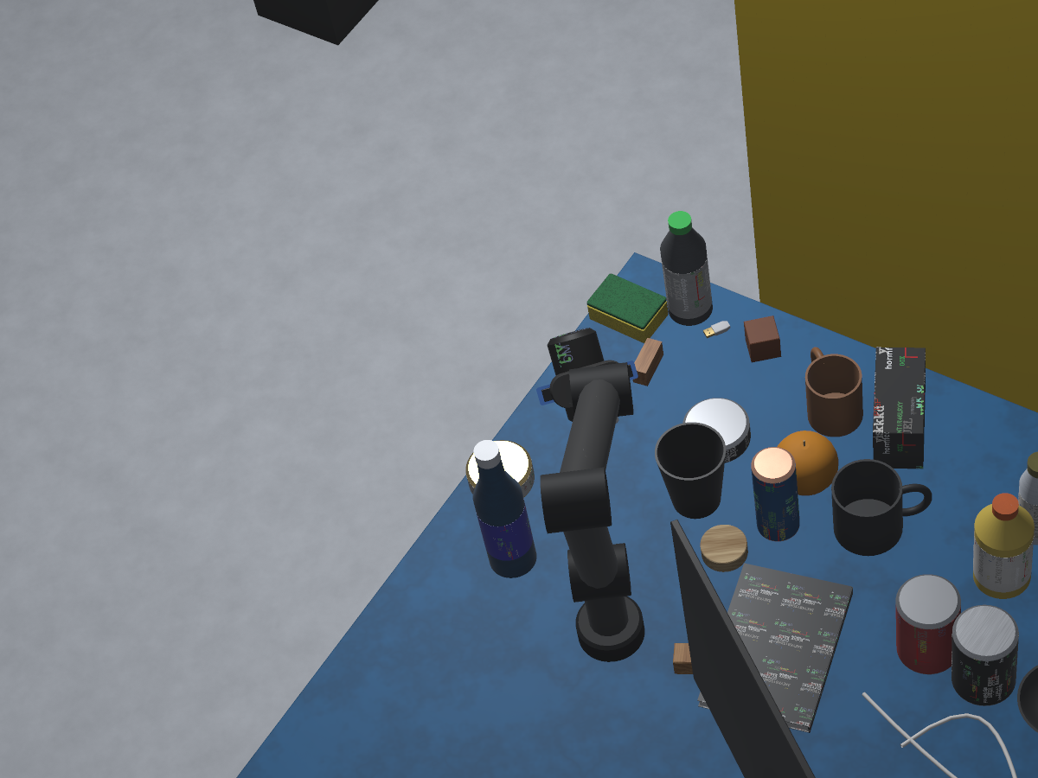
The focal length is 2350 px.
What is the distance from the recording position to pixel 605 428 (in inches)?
101.59

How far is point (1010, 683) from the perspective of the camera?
2.704 metres

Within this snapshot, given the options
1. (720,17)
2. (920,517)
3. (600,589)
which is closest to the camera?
(600,589)

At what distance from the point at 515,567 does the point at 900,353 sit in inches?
21.79

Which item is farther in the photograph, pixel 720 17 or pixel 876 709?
pixel 720 17

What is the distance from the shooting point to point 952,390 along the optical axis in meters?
3.004

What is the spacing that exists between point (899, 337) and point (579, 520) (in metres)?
1.289

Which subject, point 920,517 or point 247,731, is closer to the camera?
point 920,517

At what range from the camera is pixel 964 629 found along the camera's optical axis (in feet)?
8.742

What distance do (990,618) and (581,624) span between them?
486mm

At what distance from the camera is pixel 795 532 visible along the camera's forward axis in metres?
2.896

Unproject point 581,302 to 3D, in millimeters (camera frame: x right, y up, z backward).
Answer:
(108, 148, -4043)

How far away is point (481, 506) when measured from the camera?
9.235ft

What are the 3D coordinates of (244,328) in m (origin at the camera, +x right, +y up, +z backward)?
(-0.480, 0.105, -4.111)

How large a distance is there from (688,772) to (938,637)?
328mm

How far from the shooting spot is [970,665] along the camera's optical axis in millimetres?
2660

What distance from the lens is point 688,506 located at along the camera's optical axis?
2.912 metres

